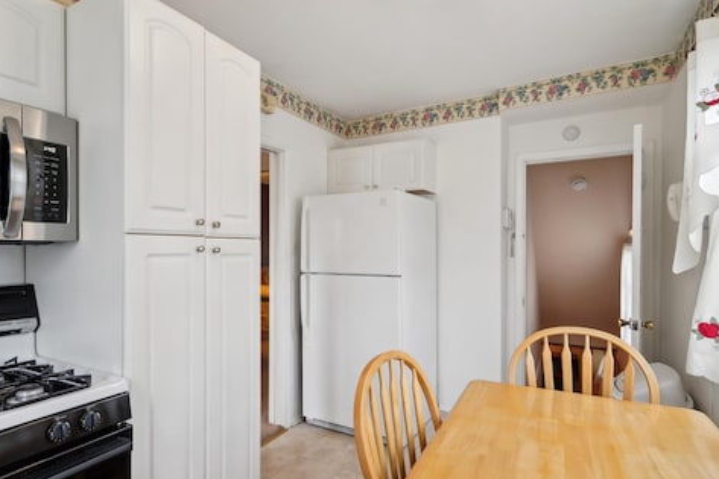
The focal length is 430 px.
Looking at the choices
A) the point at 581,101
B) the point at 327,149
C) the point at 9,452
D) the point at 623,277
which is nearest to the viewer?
the point at 9,452

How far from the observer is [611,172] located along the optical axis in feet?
14.8

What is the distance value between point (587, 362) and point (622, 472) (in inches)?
30.6

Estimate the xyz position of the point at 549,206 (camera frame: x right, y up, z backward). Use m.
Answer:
(2.08, 0.35, -4.91)

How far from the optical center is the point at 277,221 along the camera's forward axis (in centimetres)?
319

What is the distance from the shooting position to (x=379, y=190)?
10.0 ft

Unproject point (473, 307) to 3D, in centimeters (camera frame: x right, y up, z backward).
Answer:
(86, -53, -332)

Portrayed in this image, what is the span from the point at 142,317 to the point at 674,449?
1562 millimetres

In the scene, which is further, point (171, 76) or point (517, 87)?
point (517, 87)

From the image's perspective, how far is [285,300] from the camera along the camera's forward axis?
3202 millimetres

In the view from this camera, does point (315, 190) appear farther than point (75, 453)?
Yes

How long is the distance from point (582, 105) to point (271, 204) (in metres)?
2.28

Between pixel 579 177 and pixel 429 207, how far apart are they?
220 cm

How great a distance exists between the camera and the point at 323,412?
3.09 meters

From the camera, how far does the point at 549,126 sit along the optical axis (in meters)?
3.41

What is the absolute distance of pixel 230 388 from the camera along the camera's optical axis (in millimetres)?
1721

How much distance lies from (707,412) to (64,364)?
259cm

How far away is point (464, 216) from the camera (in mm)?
3382

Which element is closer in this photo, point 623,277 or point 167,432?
point 167,432

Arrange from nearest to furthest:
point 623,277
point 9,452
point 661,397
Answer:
point 9,452 → point 661,397 → point 623,277

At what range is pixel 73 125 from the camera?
146 cm

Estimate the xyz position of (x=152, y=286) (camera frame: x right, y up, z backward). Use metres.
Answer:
(-0.70, -0.16, -1.42)

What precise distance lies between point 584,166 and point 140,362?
452 centimetres
